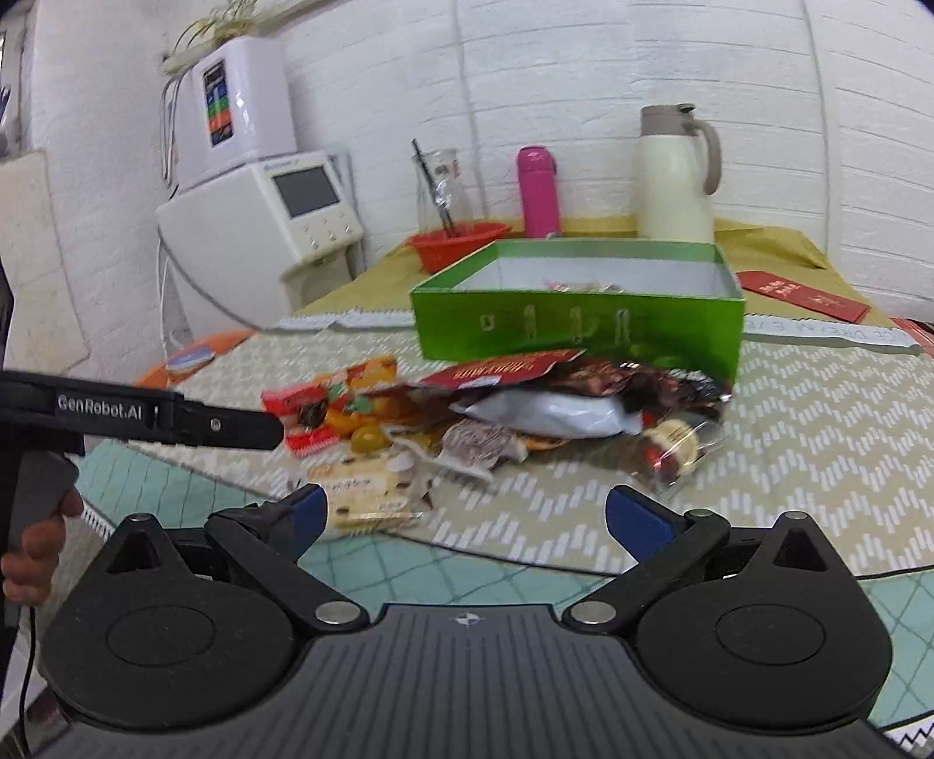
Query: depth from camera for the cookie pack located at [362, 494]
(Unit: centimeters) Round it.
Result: 23cm.
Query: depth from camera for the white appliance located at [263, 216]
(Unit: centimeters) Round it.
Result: 69cm.
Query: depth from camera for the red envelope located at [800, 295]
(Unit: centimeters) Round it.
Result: 43cm.
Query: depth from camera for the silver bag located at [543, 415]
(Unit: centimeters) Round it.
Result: 23cm.
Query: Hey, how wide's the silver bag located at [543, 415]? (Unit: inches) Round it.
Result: 1in.
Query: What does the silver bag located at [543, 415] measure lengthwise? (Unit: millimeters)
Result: 110mm.
